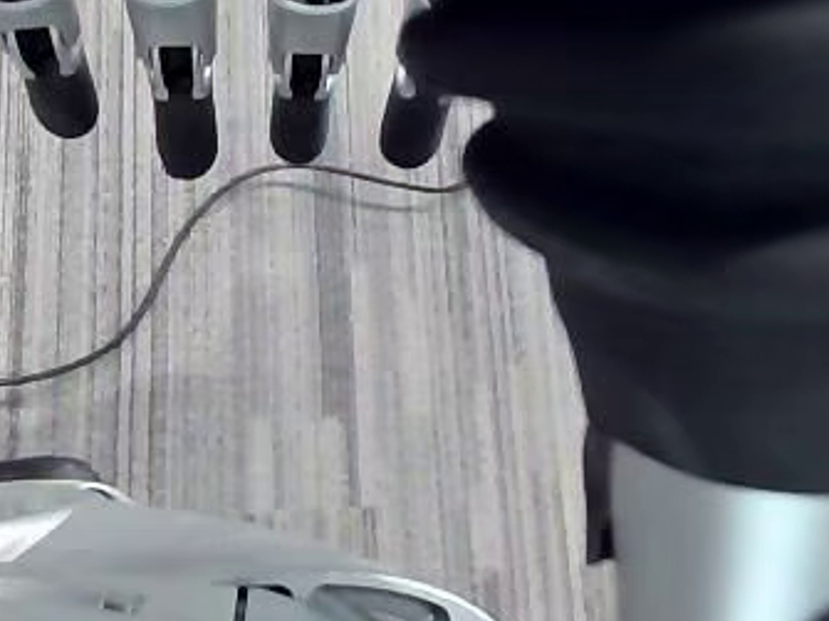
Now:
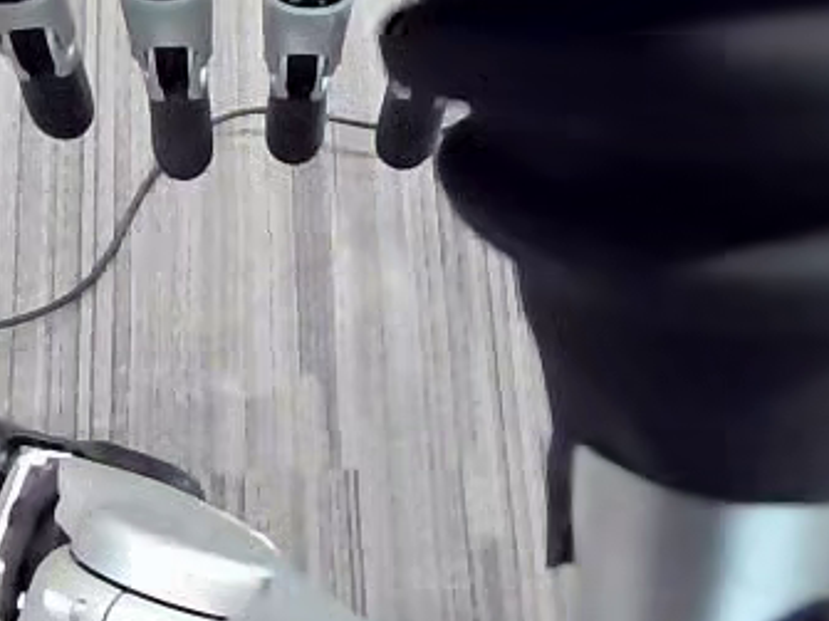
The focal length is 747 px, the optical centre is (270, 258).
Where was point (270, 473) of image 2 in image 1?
[295, 513]
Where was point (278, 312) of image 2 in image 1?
[304, 357]
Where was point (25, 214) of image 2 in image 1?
[67, 260]
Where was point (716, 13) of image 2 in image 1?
on the gripper
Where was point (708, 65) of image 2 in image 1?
on the gripper
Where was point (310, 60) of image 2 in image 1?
on the gripper
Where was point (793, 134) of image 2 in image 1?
on the gripper
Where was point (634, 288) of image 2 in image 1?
on the gripper
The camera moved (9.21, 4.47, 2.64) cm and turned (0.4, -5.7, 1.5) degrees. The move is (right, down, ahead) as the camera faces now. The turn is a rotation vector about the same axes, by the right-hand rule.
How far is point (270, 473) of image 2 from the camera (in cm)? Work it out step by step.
In image 1: (295, 513)
Lens distortion: small
Corrected for the turn = (295, 513) rotated by (-0.4, 5.7, -1.5) degrees = (377, 519)
Parallax in x = 377 - 270 = 107 px
Pixels from centre = 377 - 270 = 107 px
Depth = (focal length * move right - pixels from centre * move ahead) / parallax = (747 * 9.21 - 107 * 2.64) / 107 = (6879.87 - 282.48) / 107 = 6597.39 / 107 = 61.7 cm
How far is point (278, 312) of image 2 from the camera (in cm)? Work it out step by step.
In image 1: (304, 357)
Lens distortion: small
Corrected for the turn = (304, 357) rotated by (-0.4, 5.7, -1.5) degrees = (382, 361)
Parallax in x = 382 - 278 = 104 px
Pixels from centre = 382 - 270 = 112 px
Depth = (focal length * move right - pixels from centre * move ahead) / parallax = (747 * 9.21 - 112 * 2.64) / 104 = (6879.87 - 295.68) / 104 = 6584.19 / 104 = 63.3 cm
